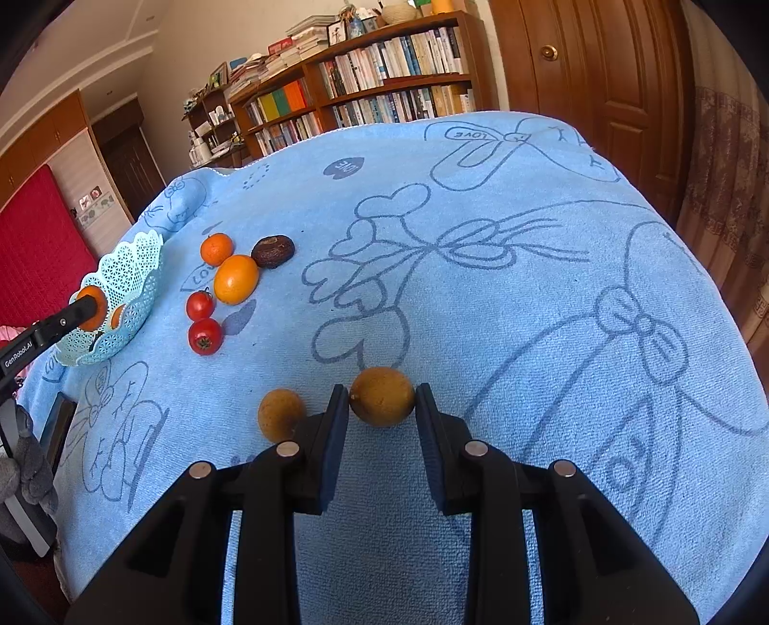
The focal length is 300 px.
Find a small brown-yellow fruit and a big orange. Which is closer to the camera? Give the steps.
Small brown-yellow fruit: pixel (380, 393), depth ≈ 11.4 cm
Big orange: pixel (236, 279), depth ≈ 21.7 cm
Compare the depths: 11.4 < 21.7
Closer: small brown-yellow fruit
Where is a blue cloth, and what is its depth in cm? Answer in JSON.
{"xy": [479, 255], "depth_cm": 19.7}
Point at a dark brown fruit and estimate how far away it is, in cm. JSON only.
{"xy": [270, 252], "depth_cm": 24.0}
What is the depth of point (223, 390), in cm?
17.1
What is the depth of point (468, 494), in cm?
6.3
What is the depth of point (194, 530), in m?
0.043
